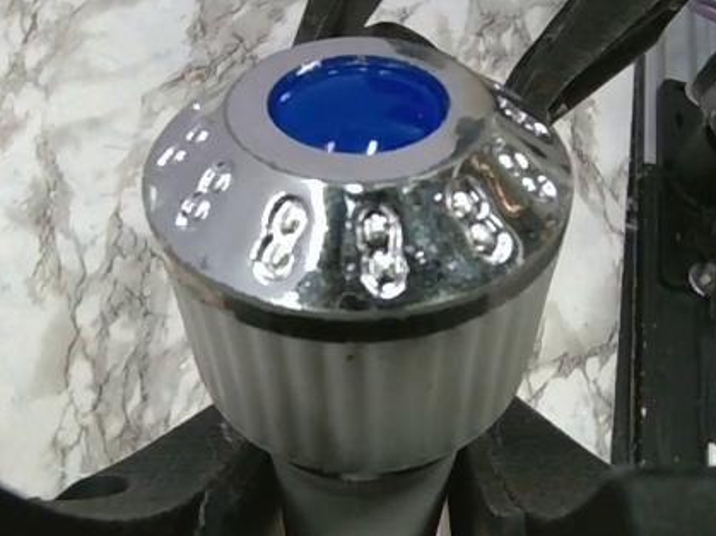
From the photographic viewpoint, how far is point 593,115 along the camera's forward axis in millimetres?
590

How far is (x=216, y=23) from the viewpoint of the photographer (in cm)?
58.8

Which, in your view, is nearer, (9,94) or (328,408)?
(328,408)

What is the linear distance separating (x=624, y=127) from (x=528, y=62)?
1.580 ft

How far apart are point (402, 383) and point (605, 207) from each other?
20.79 inches

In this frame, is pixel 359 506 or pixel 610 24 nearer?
pixel 359 506

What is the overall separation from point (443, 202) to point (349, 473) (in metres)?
0.031

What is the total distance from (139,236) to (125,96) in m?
0.117

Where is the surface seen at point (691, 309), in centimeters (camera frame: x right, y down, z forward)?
(24.2, 3.0, 51.7)

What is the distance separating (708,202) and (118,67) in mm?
454

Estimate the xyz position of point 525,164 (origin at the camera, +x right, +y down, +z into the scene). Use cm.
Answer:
(1.4, -0.9, 6.1)

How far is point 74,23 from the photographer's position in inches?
22.59

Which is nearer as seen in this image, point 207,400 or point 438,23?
point 207,400

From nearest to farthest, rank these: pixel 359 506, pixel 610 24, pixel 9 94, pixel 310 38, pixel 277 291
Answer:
pixel 277 291
pixel 359 506
pixel 610 24
pixel 310 38
pixel 9 94

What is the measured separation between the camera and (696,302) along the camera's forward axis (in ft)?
1.708

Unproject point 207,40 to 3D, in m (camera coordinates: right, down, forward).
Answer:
(-0.115, -0.177, 0.580)

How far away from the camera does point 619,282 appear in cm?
52.5

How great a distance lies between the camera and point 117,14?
1.908 feet

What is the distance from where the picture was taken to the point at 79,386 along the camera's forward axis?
17.86 inches

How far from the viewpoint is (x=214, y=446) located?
9.0 cm

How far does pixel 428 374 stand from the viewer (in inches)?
2.40

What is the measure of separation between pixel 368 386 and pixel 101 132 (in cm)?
51.6

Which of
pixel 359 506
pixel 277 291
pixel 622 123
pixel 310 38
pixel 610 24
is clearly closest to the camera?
pixel 277 291
